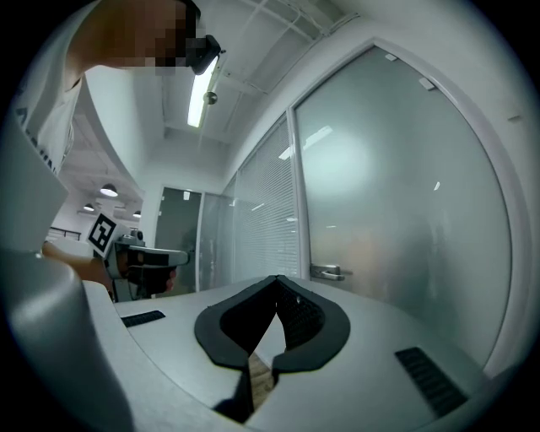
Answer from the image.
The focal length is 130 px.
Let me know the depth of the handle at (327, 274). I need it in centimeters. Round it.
The camera is 54 cm from the handle at (327, 274).
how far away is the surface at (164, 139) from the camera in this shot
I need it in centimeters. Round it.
About 217 cm from the camera.
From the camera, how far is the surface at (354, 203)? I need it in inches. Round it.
Estimated at 20 in.
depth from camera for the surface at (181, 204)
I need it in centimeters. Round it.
Somewhere near 222 cm.
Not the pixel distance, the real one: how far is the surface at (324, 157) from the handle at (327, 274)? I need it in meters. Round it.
Just about 0.62 m.
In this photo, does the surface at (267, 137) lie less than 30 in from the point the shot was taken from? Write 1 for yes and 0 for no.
0
